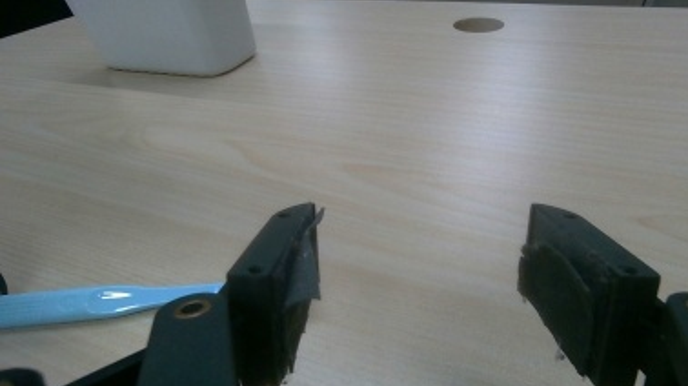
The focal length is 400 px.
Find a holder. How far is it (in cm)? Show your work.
Position in the image: (164, 26)
Edges: (86, 30), (252, 30)
Apparent size = 252 - 86 = 166 px
Actual size ≈ 13.9 cm
Depth = focal length · actual size / apparent size = 400 · 13.9 / 166 = 33.5 cm
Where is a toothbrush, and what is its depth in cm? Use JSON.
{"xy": [101, 304], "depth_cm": 15.5}
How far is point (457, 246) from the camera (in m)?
0.171
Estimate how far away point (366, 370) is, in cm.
13.2
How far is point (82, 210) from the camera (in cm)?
20.9
